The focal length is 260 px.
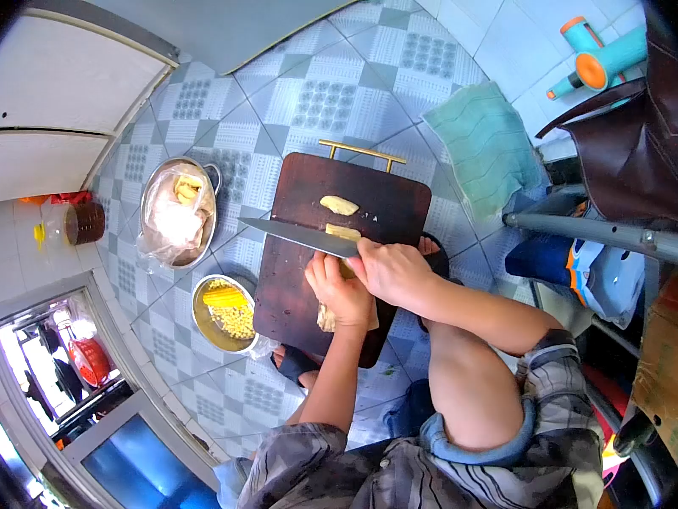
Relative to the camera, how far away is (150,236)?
594 millimetres

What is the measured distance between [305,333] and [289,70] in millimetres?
634

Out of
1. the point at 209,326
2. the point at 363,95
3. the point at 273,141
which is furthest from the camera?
the point at 209,326

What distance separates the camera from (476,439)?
17.5 centimetres

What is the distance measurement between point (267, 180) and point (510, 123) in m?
0.63

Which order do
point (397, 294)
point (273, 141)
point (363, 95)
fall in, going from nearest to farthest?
point (397, 294) < point (363, 95) < point (273, 141)

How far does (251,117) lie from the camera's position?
58.3 centimetres

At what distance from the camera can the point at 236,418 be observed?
78.8cm

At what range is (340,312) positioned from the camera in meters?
0.40

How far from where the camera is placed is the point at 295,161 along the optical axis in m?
0.42

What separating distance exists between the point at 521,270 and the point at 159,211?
87.2cm

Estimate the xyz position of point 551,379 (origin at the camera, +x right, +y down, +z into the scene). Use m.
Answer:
(0.227, 0.130, 0.183)

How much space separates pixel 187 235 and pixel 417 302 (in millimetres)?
577

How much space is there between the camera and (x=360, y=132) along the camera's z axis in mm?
551

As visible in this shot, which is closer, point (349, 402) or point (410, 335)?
point (349, 402)

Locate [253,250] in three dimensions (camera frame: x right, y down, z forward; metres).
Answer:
(-0.217, -0.010, 0.644)

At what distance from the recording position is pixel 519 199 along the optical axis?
51.4 cm

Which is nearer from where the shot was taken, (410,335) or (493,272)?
(493,272)

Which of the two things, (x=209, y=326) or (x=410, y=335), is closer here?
(x=410, y=335)

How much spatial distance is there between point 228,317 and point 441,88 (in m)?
0.82

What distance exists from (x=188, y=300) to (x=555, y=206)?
101.3 centimetres

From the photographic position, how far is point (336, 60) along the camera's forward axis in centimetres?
52.4

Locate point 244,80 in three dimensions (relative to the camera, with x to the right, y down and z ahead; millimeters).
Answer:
(-256, -478, 562)
